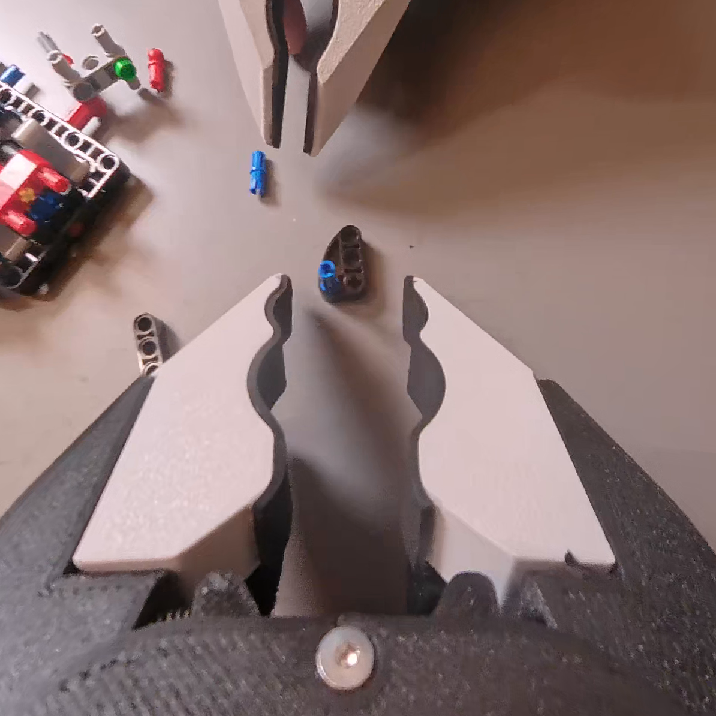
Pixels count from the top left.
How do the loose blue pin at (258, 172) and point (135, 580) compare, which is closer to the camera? point (135, 580)
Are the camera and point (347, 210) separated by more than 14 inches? No
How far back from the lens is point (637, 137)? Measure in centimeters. 16.8
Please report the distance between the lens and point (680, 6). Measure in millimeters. 175
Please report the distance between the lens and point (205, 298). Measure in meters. 0.161
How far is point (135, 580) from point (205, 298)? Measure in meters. 0.112
